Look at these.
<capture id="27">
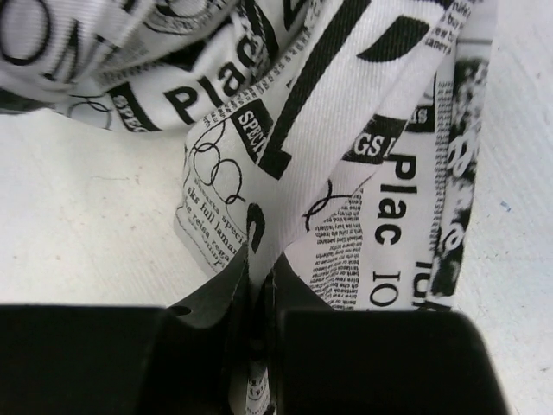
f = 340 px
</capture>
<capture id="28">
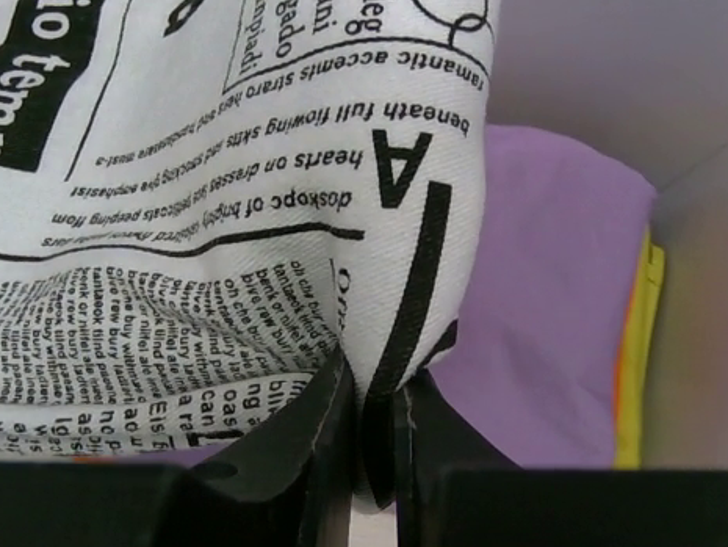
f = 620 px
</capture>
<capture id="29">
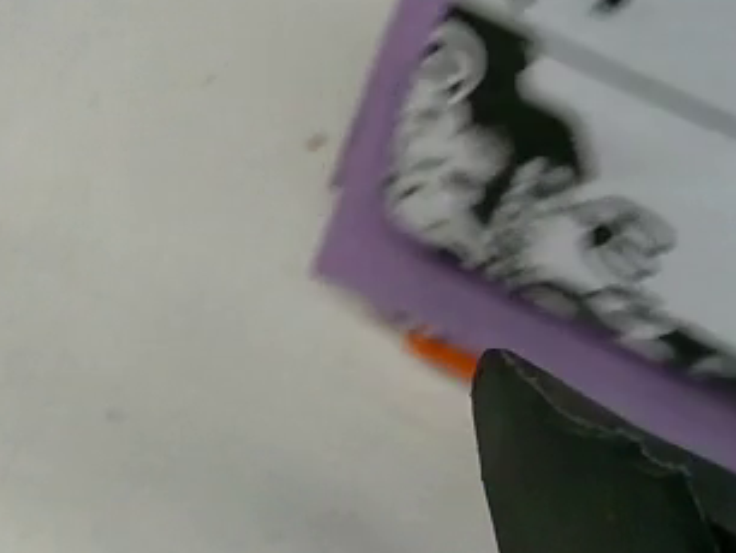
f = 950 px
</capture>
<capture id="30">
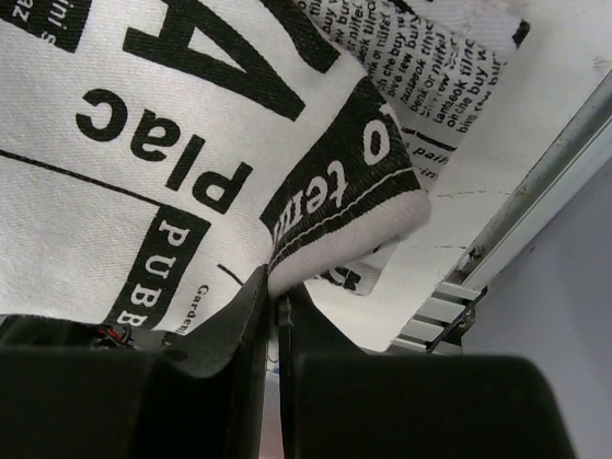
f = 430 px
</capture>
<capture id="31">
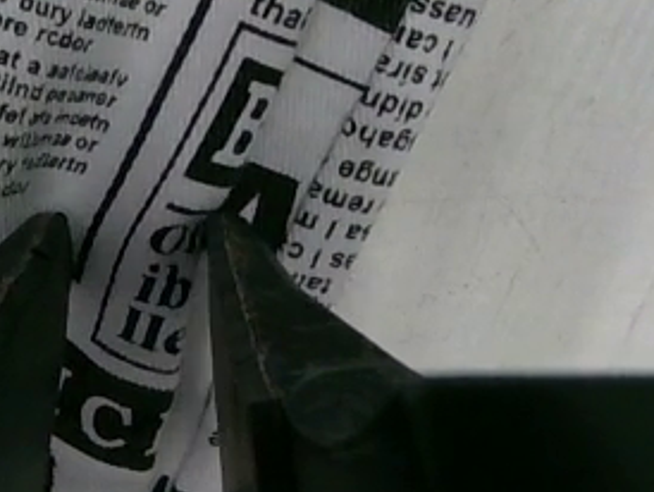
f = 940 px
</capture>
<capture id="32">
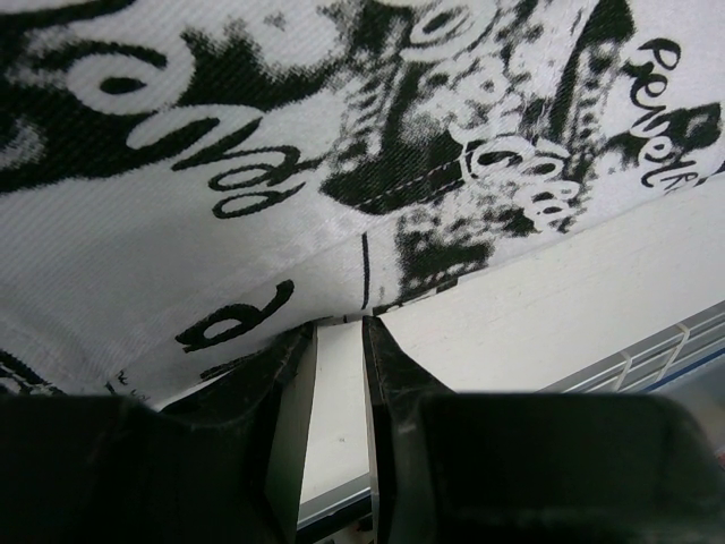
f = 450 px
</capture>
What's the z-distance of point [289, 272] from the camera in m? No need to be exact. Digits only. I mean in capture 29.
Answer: 0.38
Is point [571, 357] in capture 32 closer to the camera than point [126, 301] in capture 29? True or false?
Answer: true
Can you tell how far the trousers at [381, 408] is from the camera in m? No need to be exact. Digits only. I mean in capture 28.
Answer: 0.12
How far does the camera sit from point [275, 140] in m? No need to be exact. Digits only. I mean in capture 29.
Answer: 0.39
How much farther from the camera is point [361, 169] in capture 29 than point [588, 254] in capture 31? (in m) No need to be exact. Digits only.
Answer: 0.11
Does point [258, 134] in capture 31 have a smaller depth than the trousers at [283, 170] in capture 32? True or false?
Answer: false
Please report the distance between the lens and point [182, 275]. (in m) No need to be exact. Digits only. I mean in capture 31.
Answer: 0.15
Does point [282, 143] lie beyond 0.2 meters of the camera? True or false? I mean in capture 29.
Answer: true
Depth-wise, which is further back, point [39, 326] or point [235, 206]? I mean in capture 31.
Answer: point [235, 206]
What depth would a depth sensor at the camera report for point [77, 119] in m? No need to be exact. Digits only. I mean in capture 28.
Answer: 0.19
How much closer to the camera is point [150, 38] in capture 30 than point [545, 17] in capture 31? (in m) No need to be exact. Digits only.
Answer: 0.04
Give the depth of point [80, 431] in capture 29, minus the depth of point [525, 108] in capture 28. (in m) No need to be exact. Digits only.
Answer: -0.07
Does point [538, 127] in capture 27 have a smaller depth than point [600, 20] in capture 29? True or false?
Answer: true
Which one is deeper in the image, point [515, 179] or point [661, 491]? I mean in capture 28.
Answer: point [515, 179]
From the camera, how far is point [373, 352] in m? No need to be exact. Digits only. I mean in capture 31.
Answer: 0.09
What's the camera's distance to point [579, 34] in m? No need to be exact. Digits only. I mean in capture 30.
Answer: 0.10
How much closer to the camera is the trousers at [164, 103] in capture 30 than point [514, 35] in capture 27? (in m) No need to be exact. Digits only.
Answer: 0.06
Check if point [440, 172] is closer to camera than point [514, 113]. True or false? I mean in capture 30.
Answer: false
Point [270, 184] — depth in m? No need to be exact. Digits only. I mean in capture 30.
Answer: 0.14
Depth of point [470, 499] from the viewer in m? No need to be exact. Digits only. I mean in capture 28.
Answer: 0.04
